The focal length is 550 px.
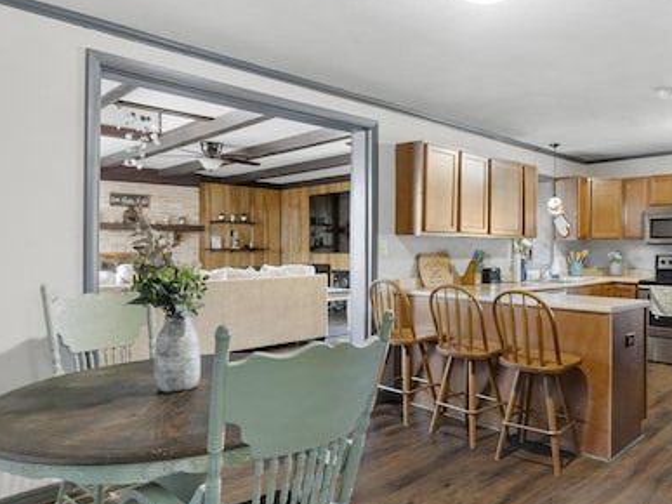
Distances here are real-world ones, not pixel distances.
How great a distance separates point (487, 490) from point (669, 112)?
3.49 meters

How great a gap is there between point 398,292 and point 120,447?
2.49 meters

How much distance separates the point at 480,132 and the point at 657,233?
2.47m

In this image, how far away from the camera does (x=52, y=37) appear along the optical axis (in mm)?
2818

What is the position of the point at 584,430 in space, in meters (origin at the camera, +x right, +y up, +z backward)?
(1.46, -1.05, -3.06)

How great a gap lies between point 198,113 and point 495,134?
2.87 m

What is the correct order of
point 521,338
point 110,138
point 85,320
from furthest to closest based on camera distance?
point 110,138, point 521,338, point 85,320

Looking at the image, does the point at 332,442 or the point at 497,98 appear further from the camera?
the point at 497,98

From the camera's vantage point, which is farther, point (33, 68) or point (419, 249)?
point (419, 249)

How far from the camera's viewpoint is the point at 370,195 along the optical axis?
4173 millimetres

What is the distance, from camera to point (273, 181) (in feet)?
34.6

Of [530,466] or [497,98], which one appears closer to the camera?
[530,466]

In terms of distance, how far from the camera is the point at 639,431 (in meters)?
3.22

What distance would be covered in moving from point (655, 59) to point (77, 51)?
3219 millimetres

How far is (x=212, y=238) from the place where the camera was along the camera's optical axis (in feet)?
32.8

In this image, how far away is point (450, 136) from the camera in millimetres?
4925

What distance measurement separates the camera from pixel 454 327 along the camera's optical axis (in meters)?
3.81

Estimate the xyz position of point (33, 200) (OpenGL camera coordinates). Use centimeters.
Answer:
(-139, 24, -276)

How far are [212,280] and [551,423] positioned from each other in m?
4.06

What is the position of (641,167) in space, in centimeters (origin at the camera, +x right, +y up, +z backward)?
(367, 101, -620)

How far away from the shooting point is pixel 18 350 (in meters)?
2.70

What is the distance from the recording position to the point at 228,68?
3444 mm

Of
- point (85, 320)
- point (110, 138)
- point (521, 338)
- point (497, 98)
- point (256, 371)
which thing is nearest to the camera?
point (256, 371)
